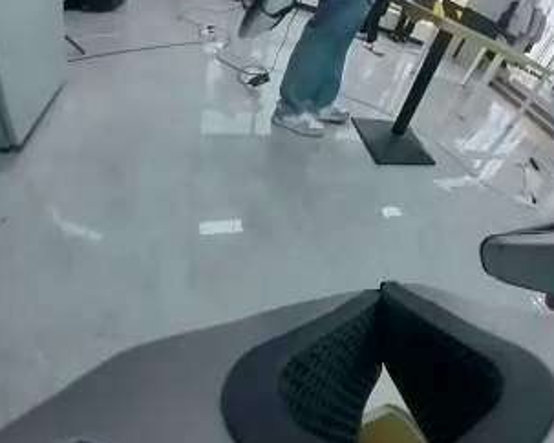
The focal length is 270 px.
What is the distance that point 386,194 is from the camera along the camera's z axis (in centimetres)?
106.9

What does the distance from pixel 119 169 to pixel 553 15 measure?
6.729m

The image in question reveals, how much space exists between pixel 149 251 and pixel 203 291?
18.9cm

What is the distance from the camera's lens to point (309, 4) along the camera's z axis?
2.891 metres

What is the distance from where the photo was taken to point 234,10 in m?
2.257

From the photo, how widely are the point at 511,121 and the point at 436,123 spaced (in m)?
1.476

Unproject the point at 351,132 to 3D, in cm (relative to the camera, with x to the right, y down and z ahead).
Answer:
(36.5, -44.6, 131.7)

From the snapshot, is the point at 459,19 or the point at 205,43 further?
the point at 205,43

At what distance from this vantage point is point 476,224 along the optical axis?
1036mm

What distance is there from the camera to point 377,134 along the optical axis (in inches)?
51.36

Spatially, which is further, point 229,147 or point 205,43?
point 205,43

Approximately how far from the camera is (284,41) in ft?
6.514

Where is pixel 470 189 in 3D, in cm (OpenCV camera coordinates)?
(98.4, -12.9, 118.7)

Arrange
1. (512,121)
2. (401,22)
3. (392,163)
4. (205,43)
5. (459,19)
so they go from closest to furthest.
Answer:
(459,19) < (392,163) < (205,43) < (512,121) < (401,22)

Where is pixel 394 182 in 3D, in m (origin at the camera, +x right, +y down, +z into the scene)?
(0.503, -0.161, 1.127)

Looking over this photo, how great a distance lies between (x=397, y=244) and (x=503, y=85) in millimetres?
4216

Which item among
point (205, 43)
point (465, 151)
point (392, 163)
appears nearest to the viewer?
point (392, 163)

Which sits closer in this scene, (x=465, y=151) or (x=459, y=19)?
(x=459, y=19)

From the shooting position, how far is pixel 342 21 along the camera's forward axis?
80.2cm

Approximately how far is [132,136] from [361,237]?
915 mm

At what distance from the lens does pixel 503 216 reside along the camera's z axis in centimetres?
108.7

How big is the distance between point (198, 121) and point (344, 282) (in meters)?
0.862

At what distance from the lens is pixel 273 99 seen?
1.372m
